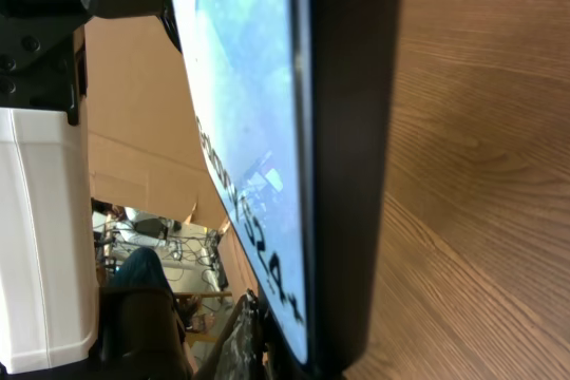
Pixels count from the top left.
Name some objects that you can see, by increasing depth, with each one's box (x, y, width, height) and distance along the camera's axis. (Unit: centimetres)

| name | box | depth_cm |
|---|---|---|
| cardboard box | [86, 17, 139, 212] | 76.4 |
| cardboard box | [217, 227, 42, 73] | 79.3 |

